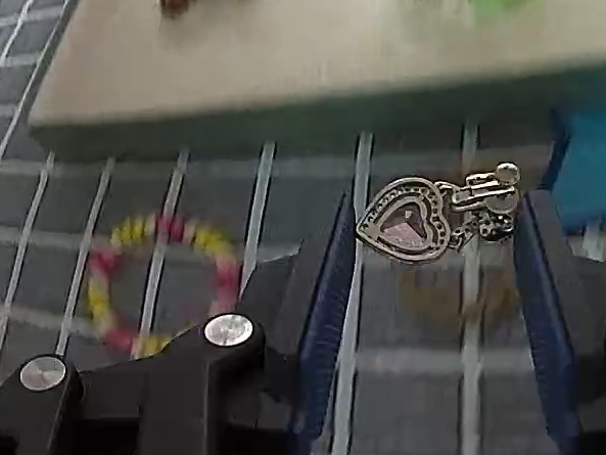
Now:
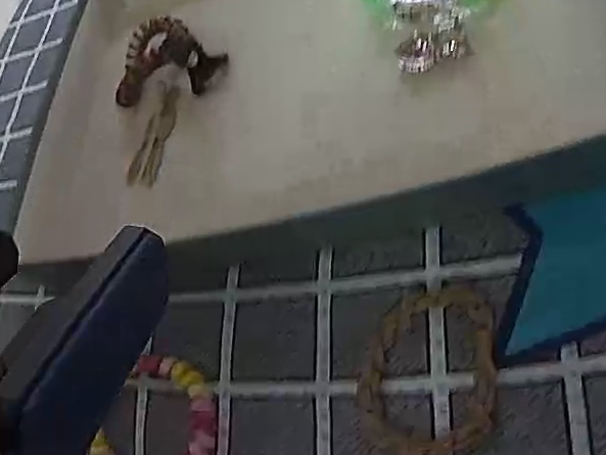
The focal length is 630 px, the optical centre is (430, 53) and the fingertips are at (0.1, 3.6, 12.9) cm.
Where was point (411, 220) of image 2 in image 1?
[450, 112]
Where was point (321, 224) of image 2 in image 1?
[362, 108]
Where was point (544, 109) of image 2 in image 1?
[580, 33]
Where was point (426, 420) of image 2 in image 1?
[456, 293]
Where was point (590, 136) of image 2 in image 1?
out of view
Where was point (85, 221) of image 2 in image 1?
[112, 93]
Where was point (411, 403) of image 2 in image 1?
[442, 277]
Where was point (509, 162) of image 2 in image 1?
[547, 70]
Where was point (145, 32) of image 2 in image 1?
out of view
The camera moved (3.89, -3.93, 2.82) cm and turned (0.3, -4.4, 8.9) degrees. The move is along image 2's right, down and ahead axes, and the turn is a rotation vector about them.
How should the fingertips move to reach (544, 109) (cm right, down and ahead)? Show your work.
In image 1: (580, 33)
Lens distortion: small
Corrected for the turn = (580, 33) rotated by (-0.3, 4.4, -8.9) degrees = (627, 9)
Shift in y = 9 − 109 = -100 px
Pixels from centre = 9 − 53 = -44 px
Depth = (focal length × move down − pixels from centre × move ahead) ÷ shift = (630 × (-3.93) − (-44) × 2.82) ÷ (-100) = (-2475.9 − (-124.08)) ÷ (-100) = -2351.82 ÷ (-100) = 23.5 cm
Right of the camera = (x − centre x) × depth ÷ focal length = (544 − 430) × 23.5 ÷ 630 = 4.3 cm
Down from the camera = (y − centre y) × depth ÷ focal length = (109 − 53) × 23.5 ÷ 630 = 2.1 cm
From the fingertips = (right, down, depth) − fingertips = (4.3, 2.1, 23.5) − (0.1, 3.6, 12.9) = (4.2, -1.5, 10.6) cm
Between the fingers? no
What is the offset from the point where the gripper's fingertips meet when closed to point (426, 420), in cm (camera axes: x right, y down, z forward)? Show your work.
In image 1: (456, 293)
Lens distortion: too large to triangulate
Depth by eye ≈ 17.9 cm
Right of the camera ≈ -0.1 cm
Down from the camera ≈ 11.9 cm
From the fingertips = (right, down, depth) − fingertips = (-0.1, 11.9, 17.9) − (0.1, 3.6, 12.9) = (-0.2, 8.3, 5.0) cm
Between the fingers? no
